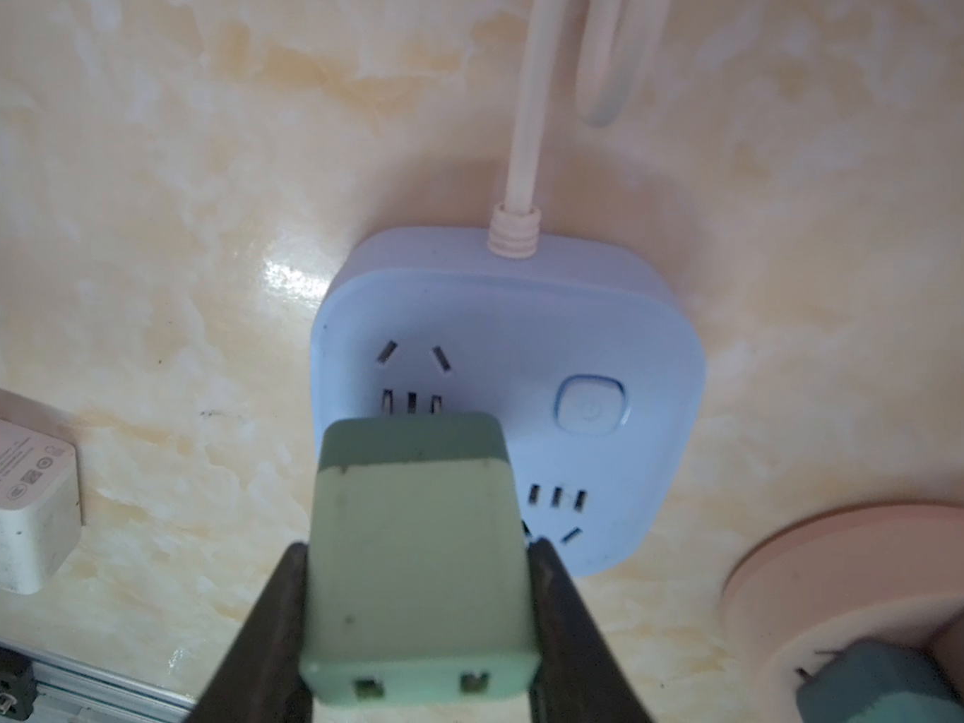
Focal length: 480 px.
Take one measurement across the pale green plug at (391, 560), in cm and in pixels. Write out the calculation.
Actual span ≈ 3.9 cm
Edge pixels: (308, 565), (526, 554)
Apparent span = √((526 - 308)² + (565 - 554)²) = 218 px
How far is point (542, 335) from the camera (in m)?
0.111
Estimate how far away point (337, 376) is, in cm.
12.0
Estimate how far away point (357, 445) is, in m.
0.102
